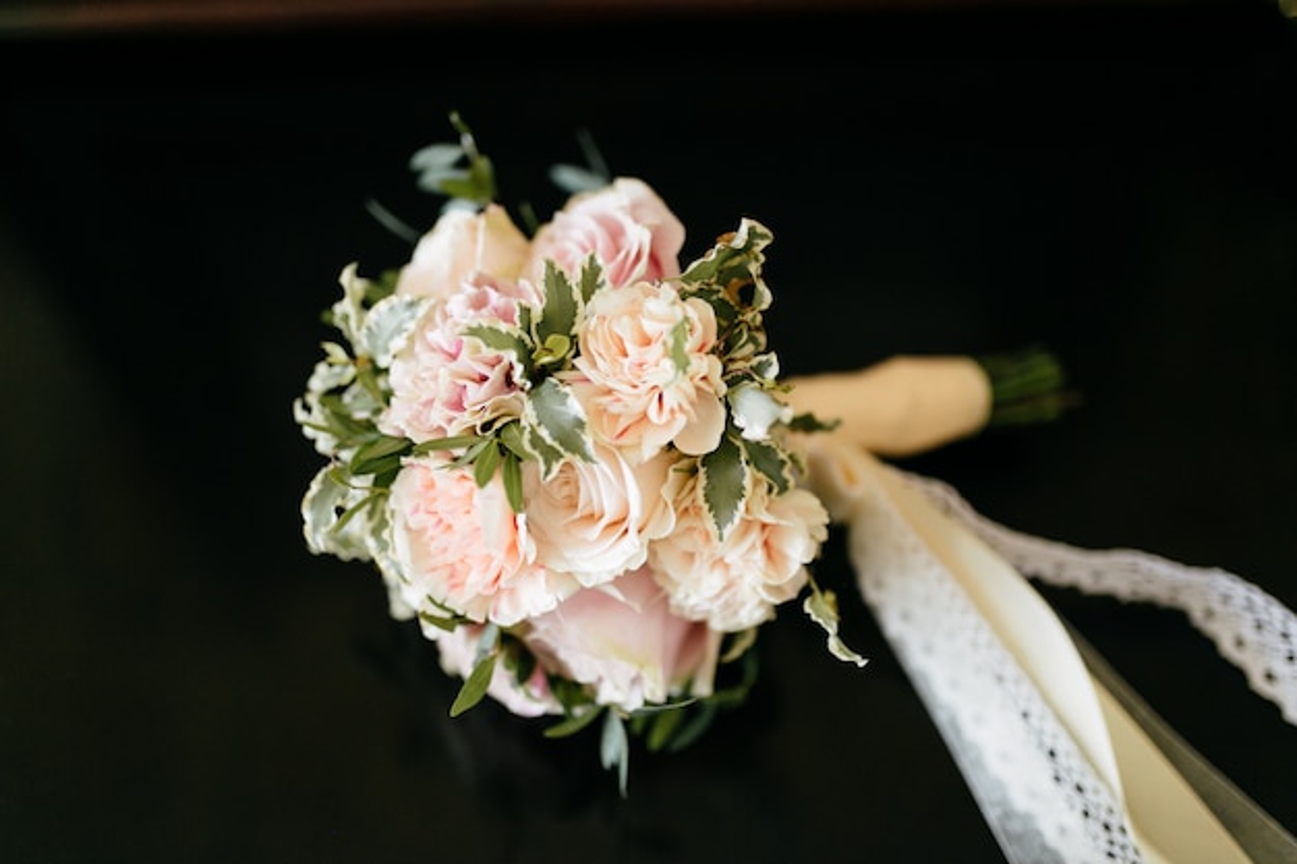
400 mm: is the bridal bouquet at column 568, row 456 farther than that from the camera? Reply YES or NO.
YES.
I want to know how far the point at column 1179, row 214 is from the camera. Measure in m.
0.965 m.
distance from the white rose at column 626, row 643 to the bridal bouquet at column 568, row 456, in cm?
9.9 cm.
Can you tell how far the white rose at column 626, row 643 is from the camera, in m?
0.658 m.
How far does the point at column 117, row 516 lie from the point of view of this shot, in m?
0.820 m.
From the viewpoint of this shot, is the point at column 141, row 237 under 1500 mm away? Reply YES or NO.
YES.
